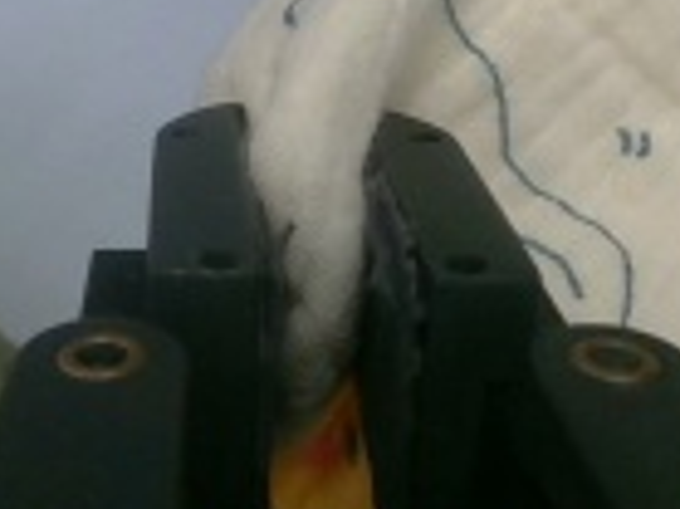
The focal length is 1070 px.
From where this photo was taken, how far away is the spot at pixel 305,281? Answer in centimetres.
10.1 cm from the camera.

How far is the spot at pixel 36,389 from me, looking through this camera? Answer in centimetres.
7.2 cm or so.

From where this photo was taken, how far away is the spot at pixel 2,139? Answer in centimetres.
The camera is 28.5 cm from the spot at pixel 2,139.

